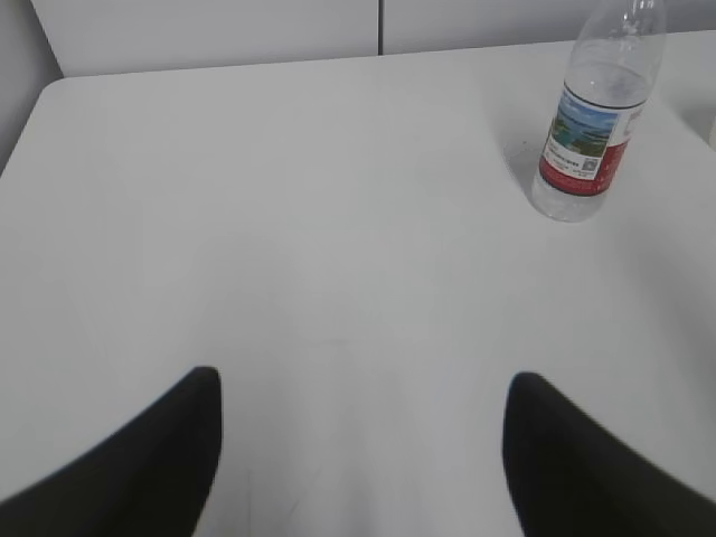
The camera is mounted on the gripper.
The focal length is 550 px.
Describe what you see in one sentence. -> A clear plastic bottle with a red, white and blue label stands near the upper right of a mostly bare white tabletop, with two dark gripper fingers at the bottom of the view.
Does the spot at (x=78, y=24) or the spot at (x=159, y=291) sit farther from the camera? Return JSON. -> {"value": "spot at (x=78, y=24)"}
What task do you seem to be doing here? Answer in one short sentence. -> I may be about to reach for the plastic bottle, but the task isn't clear from this one photo.
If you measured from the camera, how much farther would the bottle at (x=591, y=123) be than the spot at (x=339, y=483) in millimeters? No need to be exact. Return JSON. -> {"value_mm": 70}
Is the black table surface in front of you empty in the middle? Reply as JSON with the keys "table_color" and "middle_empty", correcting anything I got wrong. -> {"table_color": "white", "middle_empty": true}
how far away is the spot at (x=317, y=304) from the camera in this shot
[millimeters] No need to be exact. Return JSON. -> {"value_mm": 450}
